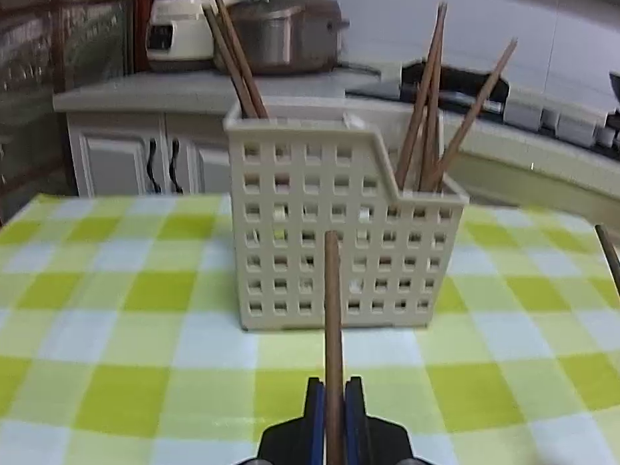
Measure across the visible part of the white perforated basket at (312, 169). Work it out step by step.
Real size ≈ 14.1 cm
Edge pixels: (232, 215), (461, 210)
Size in pixels = √((461 − 232)² + (215 − 210)²) = 229 px
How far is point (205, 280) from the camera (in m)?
0.339
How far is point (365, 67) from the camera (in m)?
1.044
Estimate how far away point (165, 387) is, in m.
0.240
